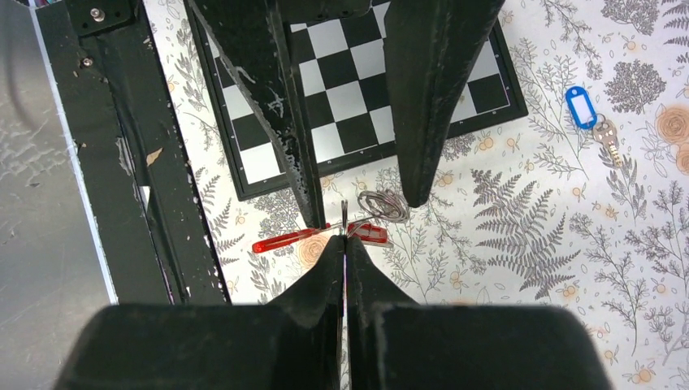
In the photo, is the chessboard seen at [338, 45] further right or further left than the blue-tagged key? left
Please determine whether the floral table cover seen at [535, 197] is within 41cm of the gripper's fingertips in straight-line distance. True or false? True
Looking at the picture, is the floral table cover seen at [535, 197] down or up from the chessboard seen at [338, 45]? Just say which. down
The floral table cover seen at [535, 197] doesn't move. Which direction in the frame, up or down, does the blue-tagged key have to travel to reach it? down
